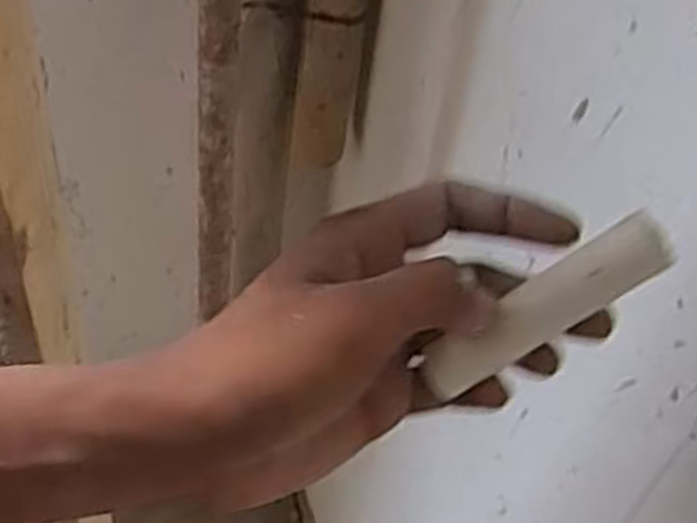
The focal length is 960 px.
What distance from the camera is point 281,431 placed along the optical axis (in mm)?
275

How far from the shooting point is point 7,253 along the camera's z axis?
0.370 meters

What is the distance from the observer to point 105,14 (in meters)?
0.793

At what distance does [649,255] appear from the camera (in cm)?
29.4

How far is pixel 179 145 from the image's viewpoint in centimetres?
91.7

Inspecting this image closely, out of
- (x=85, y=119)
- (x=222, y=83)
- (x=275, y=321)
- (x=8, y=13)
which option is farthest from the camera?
(x=85, y=119)

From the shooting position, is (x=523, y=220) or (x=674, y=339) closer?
(x=523, y=220)

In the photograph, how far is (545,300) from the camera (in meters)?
0.299

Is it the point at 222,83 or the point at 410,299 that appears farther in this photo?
the point at 222,83

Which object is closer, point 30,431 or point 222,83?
point 30,431

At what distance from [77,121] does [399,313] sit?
0.690 m

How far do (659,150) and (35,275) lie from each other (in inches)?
10.10

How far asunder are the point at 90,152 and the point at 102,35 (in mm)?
141

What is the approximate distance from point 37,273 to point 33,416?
128mm

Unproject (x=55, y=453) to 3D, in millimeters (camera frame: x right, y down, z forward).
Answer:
(-88, 57, 278)

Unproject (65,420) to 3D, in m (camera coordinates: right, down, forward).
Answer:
(-0.084, 0.047, 0.276)

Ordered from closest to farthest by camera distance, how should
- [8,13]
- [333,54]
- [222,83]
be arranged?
[8,13] → [222,83] → [333,54]

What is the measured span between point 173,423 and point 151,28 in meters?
0.601

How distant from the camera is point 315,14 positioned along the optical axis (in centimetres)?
72.7

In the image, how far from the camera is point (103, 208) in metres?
0.970

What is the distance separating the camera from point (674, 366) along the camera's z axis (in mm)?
389

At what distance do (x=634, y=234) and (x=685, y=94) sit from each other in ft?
0.334

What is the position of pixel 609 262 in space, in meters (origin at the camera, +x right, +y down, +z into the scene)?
(0.077, 0.001, 0.293)
